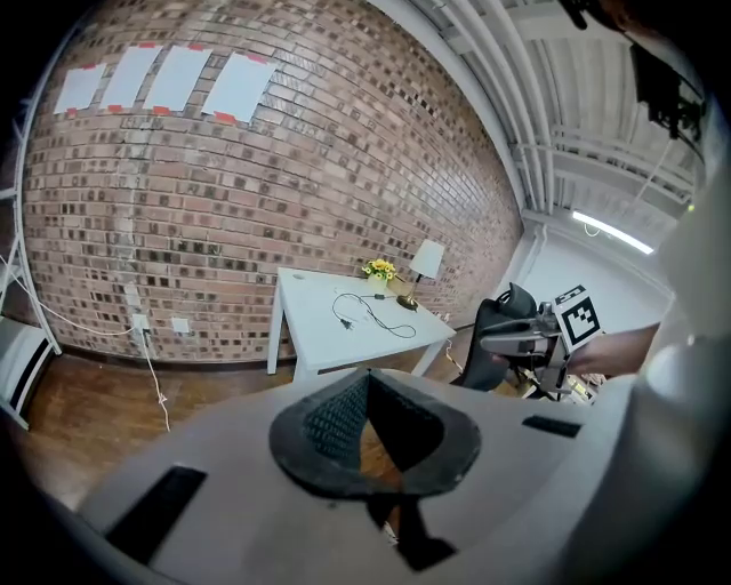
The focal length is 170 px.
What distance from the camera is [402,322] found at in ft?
2.46

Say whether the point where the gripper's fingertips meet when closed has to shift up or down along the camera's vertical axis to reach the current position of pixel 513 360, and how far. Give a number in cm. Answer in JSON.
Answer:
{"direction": "down", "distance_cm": 7.2}

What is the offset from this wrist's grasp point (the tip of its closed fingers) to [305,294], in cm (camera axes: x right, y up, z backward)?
(-25.3, 2.6, -55.8)

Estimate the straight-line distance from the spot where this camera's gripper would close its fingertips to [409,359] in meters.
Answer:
1.79

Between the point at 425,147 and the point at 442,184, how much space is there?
0.32 metres

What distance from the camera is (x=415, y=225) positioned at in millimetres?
1167

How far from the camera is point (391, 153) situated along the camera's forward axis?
2.675ft

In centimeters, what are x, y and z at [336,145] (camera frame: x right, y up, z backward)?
(-14.2, 66.3, -66.5)

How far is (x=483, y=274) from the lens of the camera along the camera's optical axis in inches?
94.96

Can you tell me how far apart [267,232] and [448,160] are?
1.30 metres

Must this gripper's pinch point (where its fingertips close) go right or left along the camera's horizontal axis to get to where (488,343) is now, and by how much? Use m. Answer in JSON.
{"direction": "right", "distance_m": 0.192}

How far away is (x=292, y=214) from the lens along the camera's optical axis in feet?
2.39

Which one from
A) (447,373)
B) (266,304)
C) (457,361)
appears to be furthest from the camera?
(457,361)

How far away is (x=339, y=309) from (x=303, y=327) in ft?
0.57

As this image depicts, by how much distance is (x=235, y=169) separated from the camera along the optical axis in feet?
1.68

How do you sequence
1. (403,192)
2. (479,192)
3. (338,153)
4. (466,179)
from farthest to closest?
(479,192), (466,179), (403,192), (338,153)

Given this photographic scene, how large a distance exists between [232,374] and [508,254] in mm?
4360

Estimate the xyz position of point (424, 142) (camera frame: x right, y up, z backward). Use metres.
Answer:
(0.365, 0.921, -0.871)

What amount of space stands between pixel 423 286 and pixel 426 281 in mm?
54

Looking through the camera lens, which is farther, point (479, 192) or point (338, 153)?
point (479, 192)

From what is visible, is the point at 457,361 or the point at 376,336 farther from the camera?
the point at 457,361

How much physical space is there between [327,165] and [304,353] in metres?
0.79

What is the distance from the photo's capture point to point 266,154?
1.789 feet

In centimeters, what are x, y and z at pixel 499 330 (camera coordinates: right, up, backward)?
(24.6, -8.1, -26.8)

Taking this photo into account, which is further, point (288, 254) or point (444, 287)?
point (444, 287)

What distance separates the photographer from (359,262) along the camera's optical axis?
3.490 feet

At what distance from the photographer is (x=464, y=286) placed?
2156 mm
